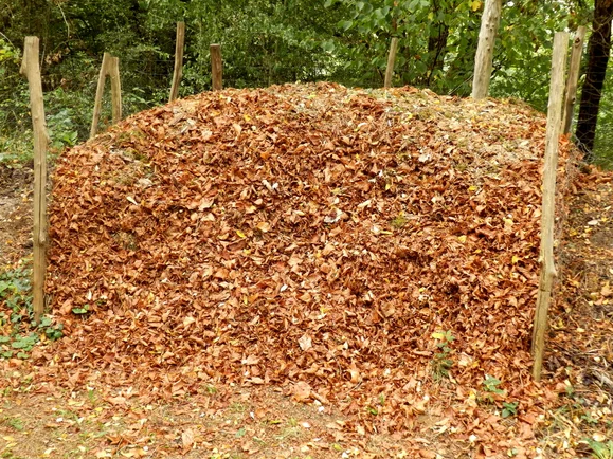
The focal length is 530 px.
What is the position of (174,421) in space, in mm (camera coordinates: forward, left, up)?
(3229, 811, -1178)

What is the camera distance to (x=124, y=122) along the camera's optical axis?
5.22 m

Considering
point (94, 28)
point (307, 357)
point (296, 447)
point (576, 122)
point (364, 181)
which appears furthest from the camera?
point (94, 28)

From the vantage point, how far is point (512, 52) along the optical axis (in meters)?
6.47

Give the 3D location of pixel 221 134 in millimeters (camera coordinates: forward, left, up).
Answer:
(4818, 773, 864)

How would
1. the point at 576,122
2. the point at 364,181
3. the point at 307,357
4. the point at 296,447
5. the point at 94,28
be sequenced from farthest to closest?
the point at 94,28, the point at 576,122, the point at 364,181, the point at 307,357, the point at 296,447

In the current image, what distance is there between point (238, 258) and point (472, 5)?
12.8 feet

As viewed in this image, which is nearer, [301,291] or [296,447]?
[296,447]

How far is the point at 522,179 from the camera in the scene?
4.17m

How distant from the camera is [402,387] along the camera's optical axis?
341 centimetres

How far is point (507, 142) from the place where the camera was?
14.9ft

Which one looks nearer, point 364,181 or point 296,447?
point 296,447

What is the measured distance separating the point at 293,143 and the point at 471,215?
167 cm

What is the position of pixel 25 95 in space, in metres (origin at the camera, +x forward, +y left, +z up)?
(8.14, 4.33, 2.06)

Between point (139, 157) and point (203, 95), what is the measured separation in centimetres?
111

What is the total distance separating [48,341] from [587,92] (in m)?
7.40

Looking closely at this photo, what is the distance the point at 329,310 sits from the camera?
383 centimetres

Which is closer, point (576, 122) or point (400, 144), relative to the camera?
point (400, 144)

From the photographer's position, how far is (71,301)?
4.15 m

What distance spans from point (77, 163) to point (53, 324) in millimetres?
1543

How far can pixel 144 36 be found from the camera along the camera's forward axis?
1024 cm

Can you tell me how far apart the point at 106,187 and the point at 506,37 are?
467cm

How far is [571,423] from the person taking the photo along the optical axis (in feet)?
10.3
